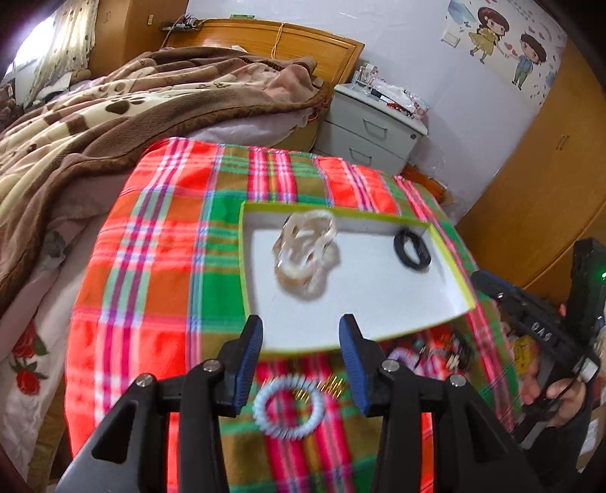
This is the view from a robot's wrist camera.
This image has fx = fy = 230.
Q: What's the z-distance of the surface at column 472, row 270 from the camera?
(A) 91.4 cm
(B) 56.3 cm
(C) 21.3 cm
(D) 34.7 cm
A: D
Q: From this vantage point, how far off is the surface at column 253, row 120?
(A) 10.7 cm
(B) 4.9 cm
(C) 50.2 cm
(D) 23.1 cm
A: C
Q: how far away is the surface at column 130, row 121 from the surface at column 189, row 263
(A) 8.4 cm
(B) 36.1 cm
(C) 17.4 cm
A: B
Q: Is the surface at column 189, row 263 nearer than 10 cm to the camera or not?
(A) Yes
(B) No
A: B
Q: Say the depth of the surface at column 445, row 211.
(A) 62.1 cm
(B) 275.7 cm
(C) 130.8 cm
(D) 29.5 cm
A: C
Q: What's the distance to the surface at column 118, row 352 from the camera position?
(A) 13.3 cm
(B) 6.9 cm
A: A
